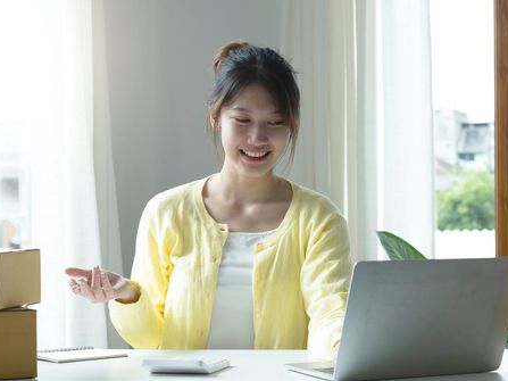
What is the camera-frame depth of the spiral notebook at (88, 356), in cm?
194.7
